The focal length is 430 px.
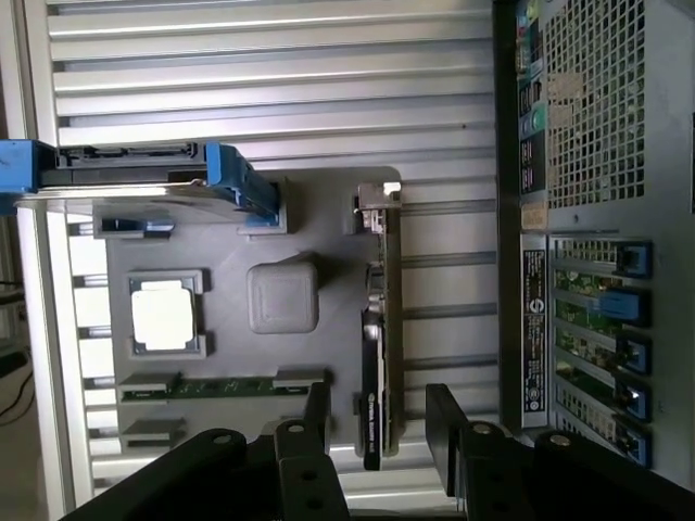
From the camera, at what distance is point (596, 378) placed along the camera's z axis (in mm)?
244

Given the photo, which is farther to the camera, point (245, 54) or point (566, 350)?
point (245, 54)

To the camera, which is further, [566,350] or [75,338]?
[75,338]

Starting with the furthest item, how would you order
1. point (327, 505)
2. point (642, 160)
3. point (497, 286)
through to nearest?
point (497, 286) > point (642, 160) > point (327, 505)

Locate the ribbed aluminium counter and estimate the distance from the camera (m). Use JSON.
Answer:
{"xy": [273, 75], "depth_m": 0.314}

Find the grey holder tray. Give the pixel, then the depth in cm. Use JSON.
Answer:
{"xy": [327, 218], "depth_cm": 31.6}

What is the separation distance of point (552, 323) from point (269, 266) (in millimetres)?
221

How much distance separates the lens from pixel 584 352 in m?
0.253

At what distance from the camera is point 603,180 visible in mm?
203

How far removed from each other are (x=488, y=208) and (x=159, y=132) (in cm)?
25.3

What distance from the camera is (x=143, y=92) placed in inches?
12.41

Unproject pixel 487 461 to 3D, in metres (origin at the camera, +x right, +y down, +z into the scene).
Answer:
(0.030, 0.041, 0.090)

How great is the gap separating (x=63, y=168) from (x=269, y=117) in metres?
0.179

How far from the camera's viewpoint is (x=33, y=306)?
318 mm

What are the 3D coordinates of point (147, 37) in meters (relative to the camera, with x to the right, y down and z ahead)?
(-0.147, -0.168, 0.312)

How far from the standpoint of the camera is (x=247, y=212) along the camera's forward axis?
0.790 ft

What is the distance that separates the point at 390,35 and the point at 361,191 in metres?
0.181

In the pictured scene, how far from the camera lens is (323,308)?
12.54 inches

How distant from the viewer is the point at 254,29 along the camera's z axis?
1.022 ft
